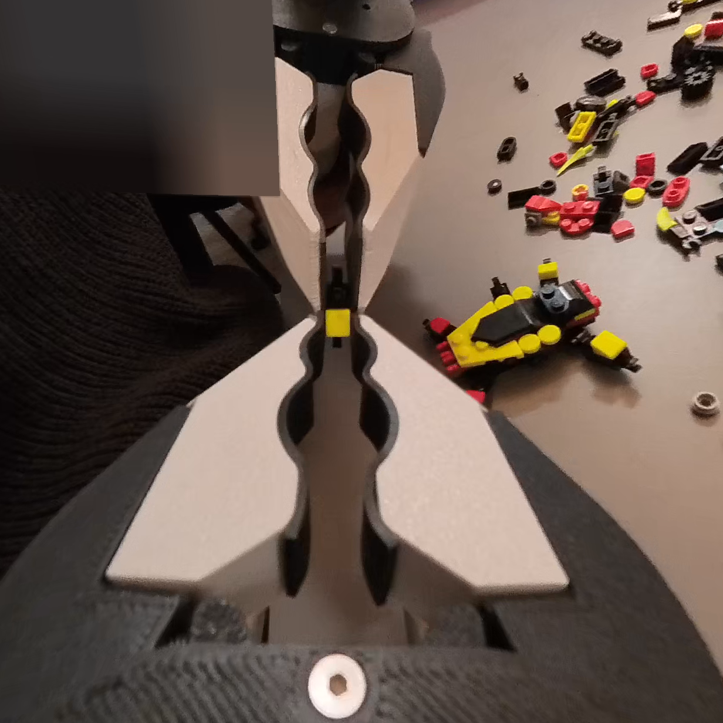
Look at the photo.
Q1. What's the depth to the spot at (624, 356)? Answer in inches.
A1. 7.0 in.

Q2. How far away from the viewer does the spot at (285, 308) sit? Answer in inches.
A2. 11.8 in.

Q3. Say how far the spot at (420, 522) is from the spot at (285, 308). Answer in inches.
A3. 9.5 in.

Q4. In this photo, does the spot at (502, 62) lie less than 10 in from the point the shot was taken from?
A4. No.

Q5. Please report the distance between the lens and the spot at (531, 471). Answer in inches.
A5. 3.2 in.

